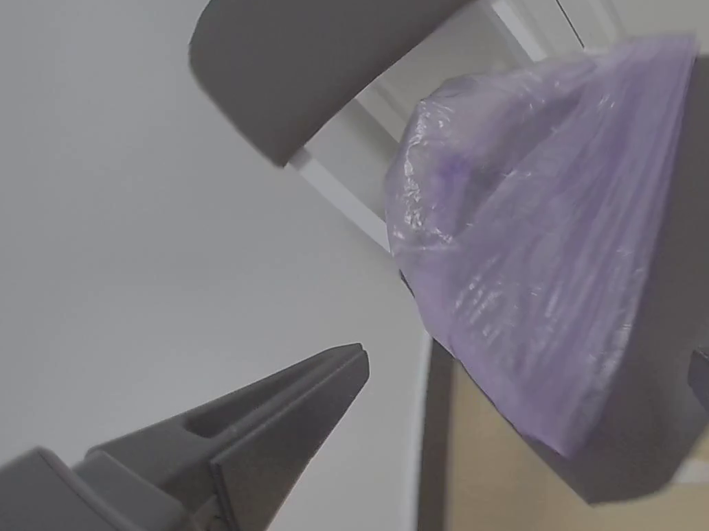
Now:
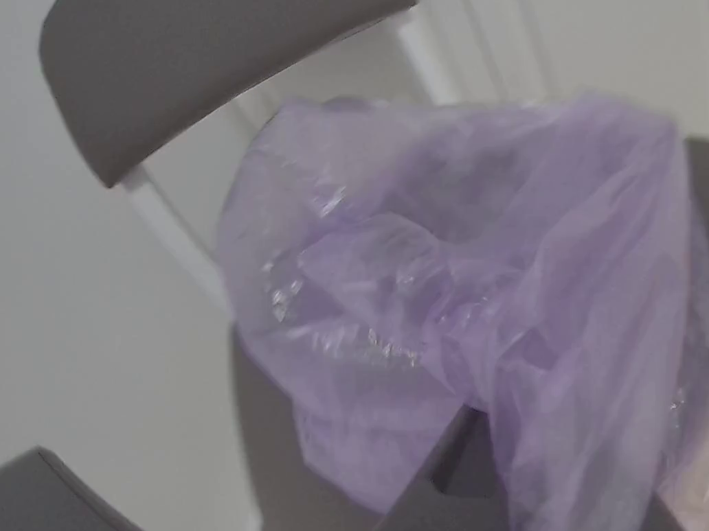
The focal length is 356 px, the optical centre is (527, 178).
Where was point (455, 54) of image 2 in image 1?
[540, 21]
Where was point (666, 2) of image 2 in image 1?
out of view
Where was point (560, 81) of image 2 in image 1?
[633, 30]
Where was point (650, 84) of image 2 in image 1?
out of view
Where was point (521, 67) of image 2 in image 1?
[598, 22]
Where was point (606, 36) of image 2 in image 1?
out of view
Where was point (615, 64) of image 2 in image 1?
[677, 7]
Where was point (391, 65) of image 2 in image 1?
[490, 38]
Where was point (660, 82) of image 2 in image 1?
out of view
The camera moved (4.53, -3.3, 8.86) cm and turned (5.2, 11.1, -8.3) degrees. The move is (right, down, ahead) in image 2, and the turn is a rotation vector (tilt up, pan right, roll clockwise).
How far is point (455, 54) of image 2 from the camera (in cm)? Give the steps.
In image 1: (540, 21)
Lens distortion: too large to triangulate
Depth by eye ≈ 47.3 cm
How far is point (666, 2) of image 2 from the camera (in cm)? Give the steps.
In image 1: out of view, so can't triangulate
Depth by eye ≈ 45.7 cm
